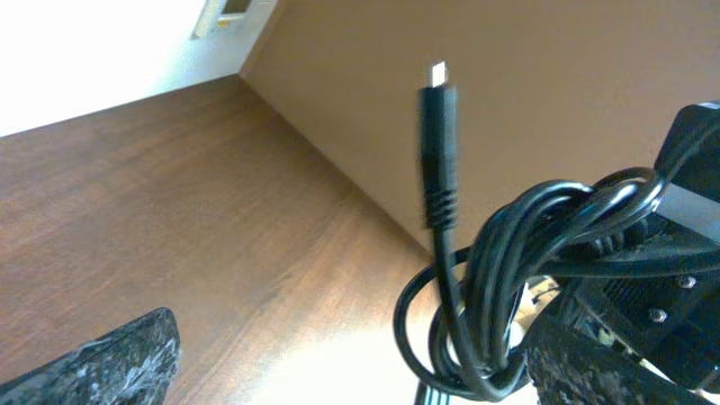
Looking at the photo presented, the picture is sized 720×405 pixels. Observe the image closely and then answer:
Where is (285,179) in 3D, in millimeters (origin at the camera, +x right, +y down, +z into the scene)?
(-165, -52, 797)

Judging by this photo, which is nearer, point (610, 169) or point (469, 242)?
point (610, 169)

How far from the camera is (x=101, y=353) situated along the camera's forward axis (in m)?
0.07

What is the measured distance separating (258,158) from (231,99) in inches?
6.95

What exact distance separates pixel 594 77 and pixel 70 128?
90.1 cm

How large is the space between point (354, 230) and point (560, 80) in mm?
521

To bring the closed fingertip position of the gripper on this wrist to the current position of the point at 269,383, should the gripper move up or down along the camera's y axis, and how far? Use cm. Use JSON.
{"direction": "down", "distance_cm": 21.9}

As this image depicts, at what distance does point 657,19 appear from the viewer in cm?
61.4

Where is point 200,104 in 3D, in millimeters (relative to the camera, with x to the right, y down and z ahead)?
(-339, -210, 769)

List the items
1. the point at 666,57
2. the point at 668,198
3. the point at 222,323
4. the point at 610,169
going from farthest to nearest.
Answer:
the point at 610,169 → the point at 666,57 → the point at 222,323 → the point at 668,198

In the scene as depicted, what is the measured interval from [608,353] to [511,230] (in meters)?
0.07

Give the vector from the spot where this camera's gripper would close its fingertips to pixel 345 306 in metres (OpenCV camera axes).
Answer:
(-0.027, 0.160, 0.589)

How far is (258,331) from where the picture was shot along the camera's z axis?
0.55m

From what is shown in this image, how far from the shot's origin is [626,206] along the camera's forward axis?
141 millimetres

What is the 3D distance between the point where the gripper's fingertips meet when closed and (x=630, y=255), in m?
0.15

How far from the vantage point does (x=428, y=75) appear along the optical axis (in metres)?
0.79

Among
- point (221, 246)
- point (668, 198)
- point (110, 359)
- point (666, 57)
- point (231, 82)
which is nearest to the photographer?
point (110, 359)

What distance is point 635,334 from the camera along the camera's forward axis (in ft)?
0.61

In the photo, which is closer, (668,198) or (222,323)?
(668,198)

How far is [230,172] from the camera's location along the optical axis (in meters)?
0.70

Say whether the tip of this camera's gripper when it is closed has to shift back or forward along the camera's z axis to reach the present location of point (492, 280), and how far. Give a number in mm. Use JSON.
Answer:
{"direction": "forward", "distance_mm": 36}

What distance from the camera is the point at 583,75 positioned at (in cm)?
68.8

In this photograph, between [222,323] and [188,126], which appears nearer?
[222,323]

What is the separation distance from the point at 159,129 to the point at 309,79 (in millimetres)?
369

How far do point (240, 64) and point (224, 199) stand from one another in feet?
1.37

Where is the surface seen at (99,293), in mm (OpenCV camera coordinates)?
(-322, 111, 446)

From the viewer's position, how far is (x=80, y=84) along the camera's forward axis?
527 millimetres
